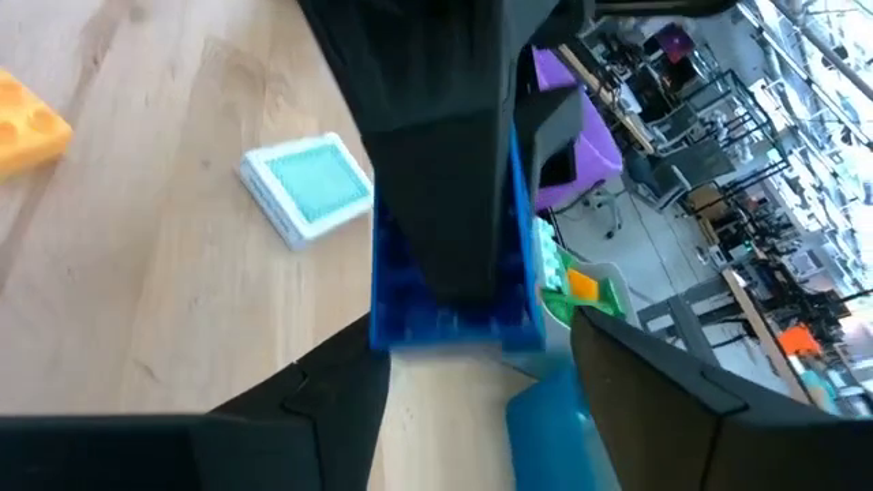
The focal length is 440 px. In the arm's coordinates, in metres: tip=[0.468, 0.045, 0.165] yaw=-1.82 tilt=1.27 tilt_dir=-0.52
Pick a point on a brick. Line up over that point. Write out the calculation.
Brick: at (420, 322)
Spot straight below the gripper: (222, 488)
Gap right in the picture ~ -0.023 m, after correcting for the viewing angle (in raw pixels, the point is right of the landing spot)
Gap up in the picture ~ -0.013 m, after correcting for the viewing angle (in raw pixels, the point is above the landing spot)
Picture right, in the arm's axes = (cos(yaw), sin(yaw)) = (cos(-1.82), sin(-1.82)) = (-0.247, -0.969)
Picture up, in the arm's axes = (-sin(yaw), cos(yaw)) = (0.969, -0.247)
Move = gap right * picture right + gap up * picture up = -0.023 * (-0.247, -0.969) + (-0.013) * (0.969, -0.247) = (-0.007, 0.025) m
Goal = tip + move = (0.468, 0.045) + (-0.007, 0.025) = (0.461, 0.070) m
Length of the move = sqrt((-0.007)**2 + 0.025**2) = 0.026 m
Lined up before the move (within 0.02 m)? 0.026 >= 0.02, so no
